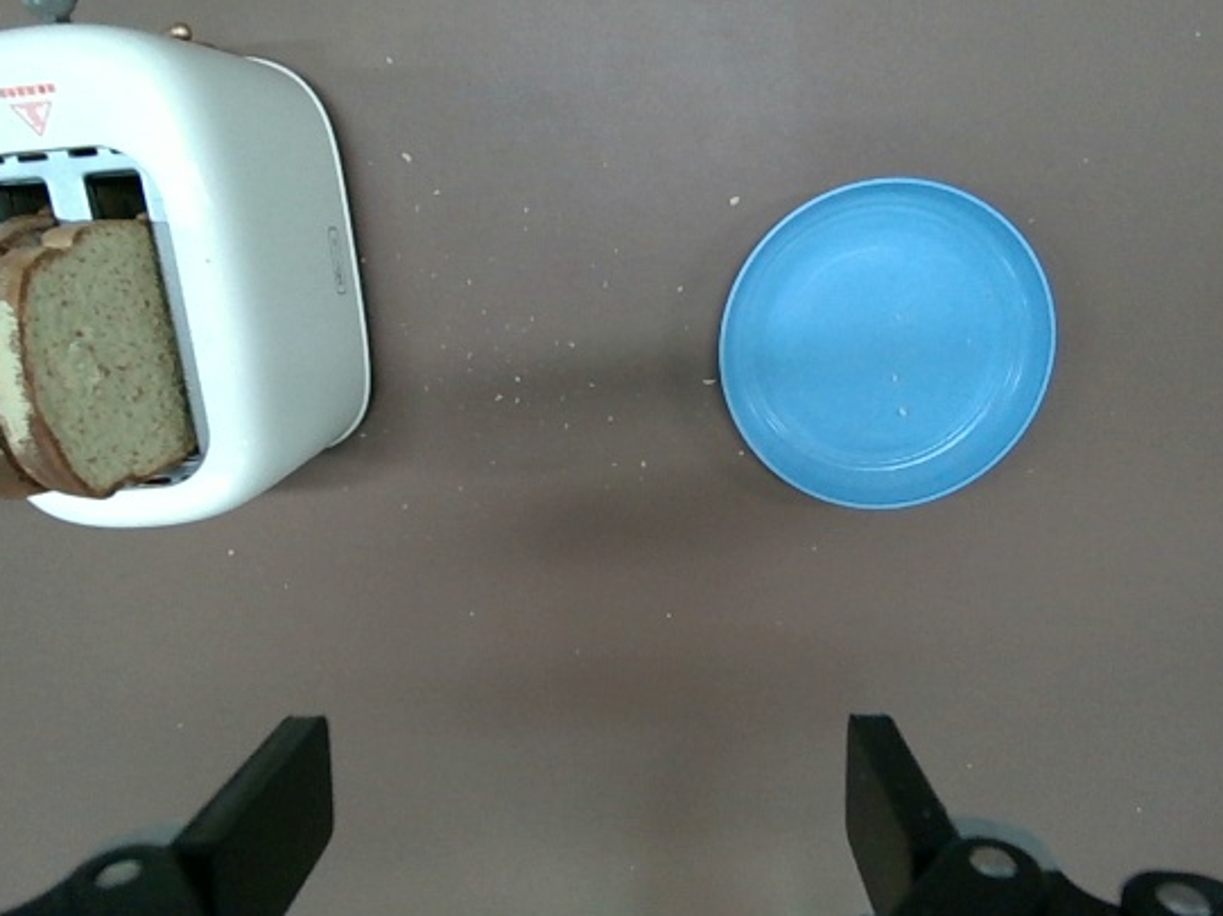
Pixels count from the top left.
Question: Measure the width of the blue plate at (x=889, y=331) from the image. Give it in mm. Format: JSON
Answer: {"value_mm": 199}

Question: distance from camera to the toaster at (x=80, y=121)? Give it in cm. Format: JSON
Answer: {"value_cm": 36.2}

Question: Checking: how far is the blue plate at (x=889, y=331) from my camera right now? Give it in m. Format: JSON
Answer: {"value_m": 0.534}

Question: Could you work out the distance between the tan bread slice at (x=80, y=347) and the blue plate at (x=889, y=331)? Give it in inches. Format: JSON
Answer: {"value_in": 16.5}

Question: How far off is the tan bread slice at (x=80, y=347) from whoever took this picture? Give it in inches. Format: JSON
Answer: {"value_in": 13.4}

